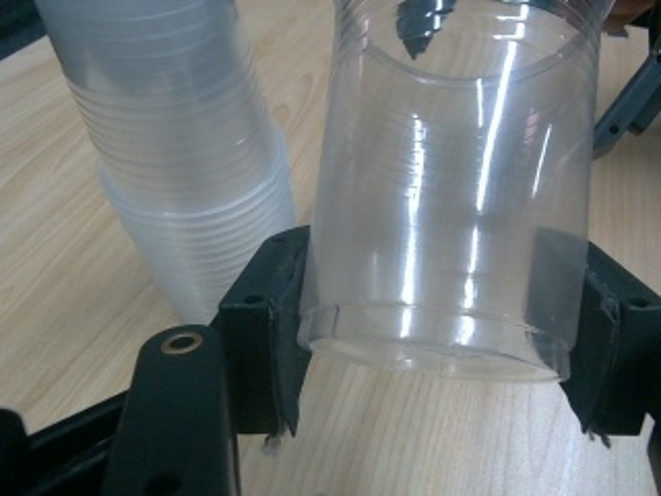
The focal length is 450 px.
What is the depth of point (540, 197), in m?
0.07
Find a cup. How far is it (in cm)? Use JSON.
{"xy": [447, 261], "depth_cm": 7.1}
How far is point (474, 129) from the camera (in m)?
0.07
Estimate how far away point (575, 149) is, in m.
0.08
